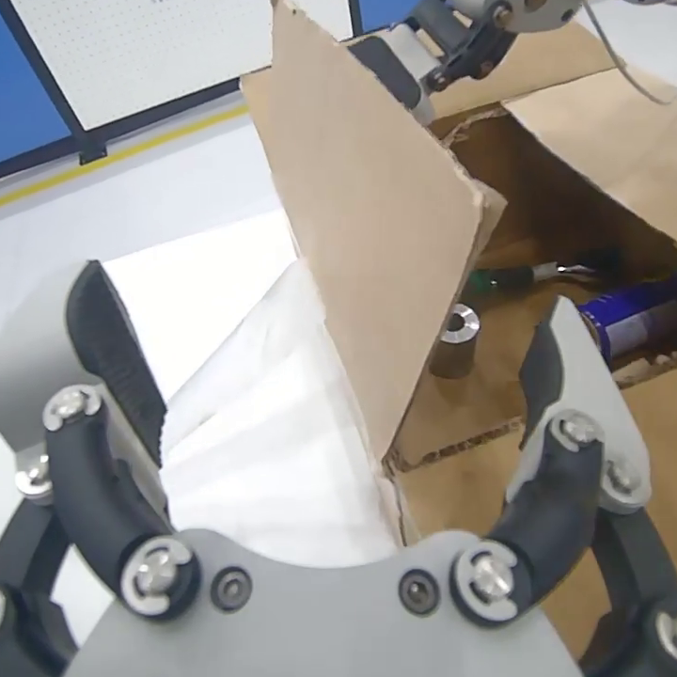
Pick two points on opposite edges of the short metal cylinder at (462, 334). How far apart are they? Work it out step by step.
Actual size ≈ 5.9 cm
Endpoints: (444, 378), (473, 311)
Size in the image = √((473 - 444)² + (378 - 311)²) = 73 px
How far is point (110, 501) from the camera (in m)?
0.066
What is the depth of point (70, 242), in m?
1.729
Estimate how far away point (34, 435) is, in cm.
7.8
